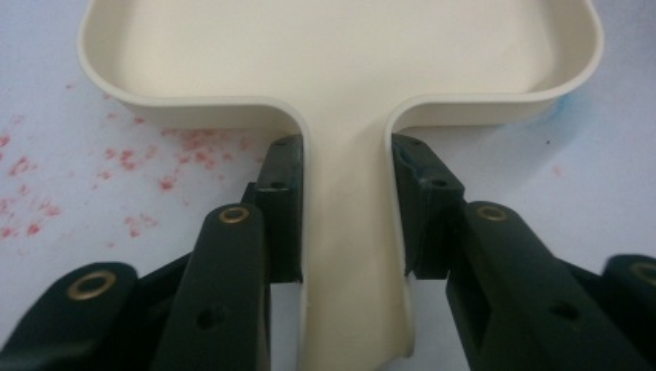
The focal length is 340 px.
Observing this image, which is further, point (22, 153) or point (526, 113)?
point (22, 153)

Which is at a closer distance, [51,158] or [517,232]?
[517,232]

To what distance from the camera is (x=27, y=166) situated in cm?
13.4

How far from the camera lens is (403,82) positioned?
123 mm

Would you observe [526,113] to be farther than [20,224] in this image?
No

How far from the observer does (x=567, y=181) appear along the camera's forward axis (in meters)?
0.126

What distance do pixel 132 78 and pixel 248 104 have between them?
0.055 meters

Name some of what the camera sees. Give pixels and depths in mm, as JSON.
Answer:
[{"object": "dustpan", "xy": [341, 47], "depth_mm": 129}]

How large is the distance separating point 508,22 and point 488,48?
0.62 inches

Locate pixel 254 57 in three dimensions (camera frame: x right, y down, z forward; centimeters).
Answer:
(-2.8, -4.9, 12.8)

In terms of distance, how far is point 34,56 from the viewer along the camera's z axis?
0.480 feet

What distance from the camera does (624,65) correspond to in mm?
137

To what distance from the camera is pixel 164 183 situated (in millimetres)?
130

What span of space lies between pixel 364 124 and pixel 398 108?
0.019 metres

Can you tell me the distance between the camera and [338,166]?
0.110 m

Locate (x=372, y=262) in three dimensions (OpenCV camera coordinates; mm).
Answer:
(13, 22, 98)

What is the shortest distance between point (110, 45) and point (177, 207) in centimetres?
6.1

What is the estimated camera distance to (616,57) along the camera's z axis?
137 millimetres
